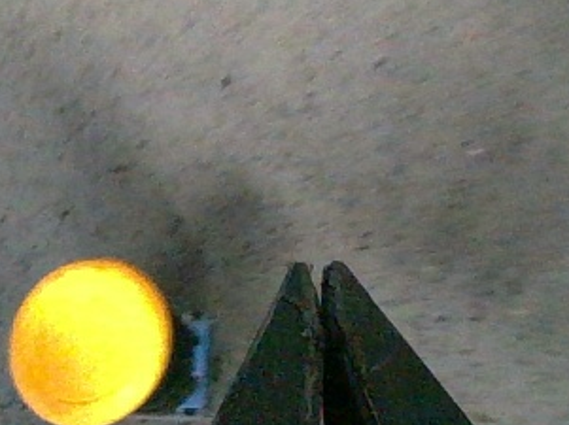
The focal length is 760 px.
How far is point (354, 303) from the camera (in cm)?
8.9
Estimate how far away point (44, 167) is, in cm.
27.5
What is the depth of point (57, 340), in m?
0.169
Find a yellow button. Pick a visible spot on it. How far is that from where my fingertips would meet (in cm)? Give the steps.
Where the fingertips would meet: at (316, 287), depth ≈ 10.0 cm
Yellow button: at (91, 346), depth ≈ 16.7 cm
Forward = object depth − fingertip depth = 16.7 − 10.0 = 6.7 cm
Right of the fingertips ≈ -4.5 cm
Down from the fingertips ≈ 2.8 cm
Total distance = √(forward² + right² + down²) = √(6.7² + (-4.5)² + 2.8²) = 8.5 cm
